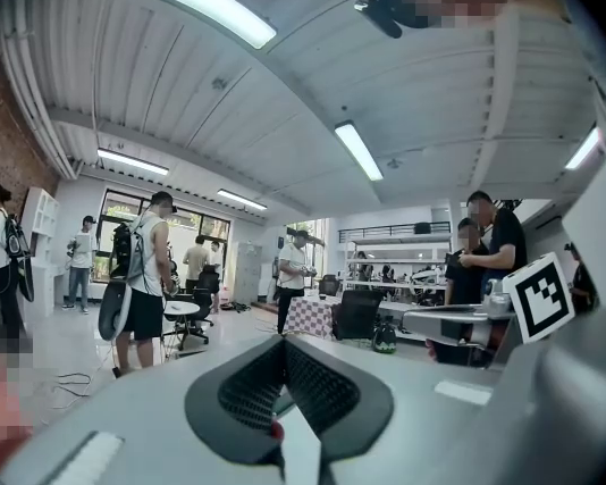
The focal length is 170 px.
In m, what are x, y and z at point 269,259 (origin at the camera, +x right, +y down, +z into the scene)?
(-1.164, 0.591, 5.855)

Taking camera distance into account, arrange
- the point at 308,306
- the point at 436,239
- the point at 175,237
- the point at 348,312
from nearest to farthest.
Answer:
the point at 348,312 → the point at 308,306 → the point at 436,239 → the point at 175,237

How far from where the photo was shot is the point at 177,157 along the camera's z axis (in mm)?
2138

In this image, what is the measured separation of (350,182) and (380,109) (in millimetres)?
1677

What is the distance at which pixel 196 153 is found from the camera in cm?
238.5

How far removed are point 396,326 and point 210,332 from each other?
3.339 metres

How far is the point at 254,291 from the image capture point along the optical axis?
16.467 feet

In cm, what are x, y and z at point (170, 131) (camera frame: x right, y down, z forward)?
(-183.3, -164.5, 181.3)

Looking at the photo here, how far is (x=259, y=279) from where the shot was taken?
520.9 cm

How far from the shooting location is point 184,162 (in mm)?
2320

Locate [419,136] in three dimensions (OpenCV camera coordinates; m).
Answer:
(1.538, -1.387, 1.875)

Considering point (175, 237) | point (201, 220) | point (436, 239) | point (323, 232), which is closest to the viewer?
point (436, 239)

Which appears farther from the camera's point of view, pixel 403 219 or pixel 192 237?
pixel 403 219

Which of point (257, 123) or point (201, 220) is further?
point (201, 220)

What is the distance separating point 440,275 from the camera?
7.862 feet

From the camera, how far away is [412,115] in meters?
1.581

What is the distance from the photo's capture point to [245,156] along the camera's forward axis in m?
2.580

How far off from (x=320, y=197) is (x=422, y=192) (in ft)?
7.310

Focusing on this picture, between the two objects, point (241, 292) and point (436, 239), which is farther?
point (241, 292)

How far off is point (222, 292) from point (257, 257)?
58.86 inches

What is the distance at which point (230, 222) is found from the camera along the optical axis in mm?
4913

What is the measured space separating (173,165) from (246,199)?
5.392ft

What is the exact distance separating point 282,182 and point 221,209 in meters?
2.272
